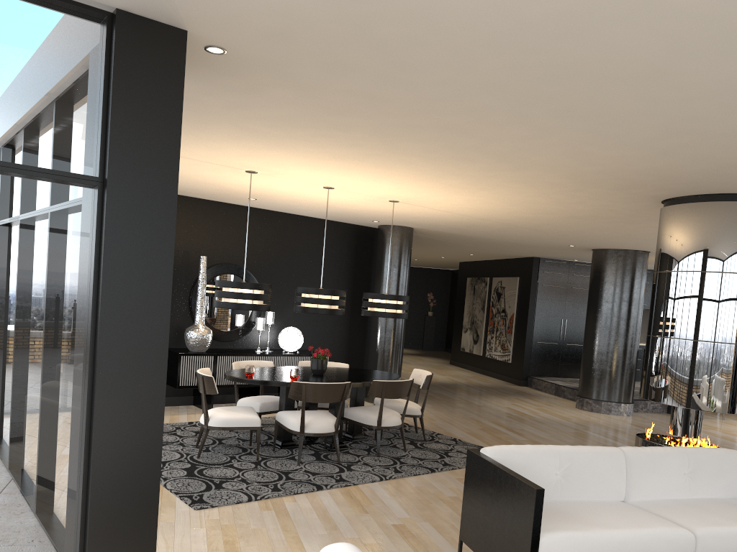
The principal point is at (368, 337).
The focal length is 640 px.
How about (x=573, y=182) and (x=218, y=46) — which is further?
(x=573, y=182)

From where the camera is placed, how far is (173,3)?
2.53 metres

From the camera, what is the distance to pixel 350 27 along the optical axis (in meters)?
2.62

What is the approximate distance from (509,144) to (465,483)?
2.27 m

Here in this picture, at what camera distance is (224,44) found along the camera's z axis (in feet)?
9.54

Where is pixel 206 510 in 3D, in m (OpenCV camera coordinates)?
(-1.17, 1.26, 4.60)

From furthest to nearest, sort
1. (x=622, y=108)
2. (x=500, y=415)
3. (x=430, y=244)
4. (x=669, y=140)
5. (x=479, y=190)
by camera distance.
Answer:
(x=430, y=244) > (x=500, y=415) > (x=479, y=190) > (x=669, y=140) > (x=622, y=108)

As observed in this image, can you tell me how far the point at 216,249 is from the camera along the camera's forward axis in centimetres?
849

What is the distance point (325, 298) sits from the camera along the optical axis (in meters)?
6.52

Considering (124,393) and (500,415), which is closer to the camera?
(124,393)

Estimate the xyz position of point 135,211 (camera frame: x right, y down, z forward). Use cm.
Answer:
(-100, -54, 273)

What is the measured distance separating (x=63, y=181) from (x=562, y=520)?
2953mm

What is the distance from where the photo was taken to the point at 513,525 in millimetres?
3361

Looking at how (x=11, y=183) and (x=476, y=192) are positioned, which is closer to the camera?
(x=11, y=183)

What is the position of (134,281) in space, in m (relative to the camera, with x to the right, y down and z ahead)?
(-1.02, -0.24, 2.75)

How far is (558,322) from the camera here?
13.5 m

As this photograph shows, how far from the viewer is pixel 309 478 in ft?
18.2

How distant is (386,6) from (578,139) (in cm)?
205

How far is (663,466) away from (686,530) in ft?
2.21

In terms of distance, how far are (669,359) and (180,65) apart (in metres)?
4.71

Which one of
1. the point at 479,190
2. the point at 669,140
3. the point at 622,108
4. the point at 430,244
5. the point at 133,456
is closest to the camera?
the point at 133,456

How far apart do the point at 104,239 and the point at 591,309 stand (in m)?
9.42

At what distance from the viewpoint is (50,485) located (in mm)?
2747
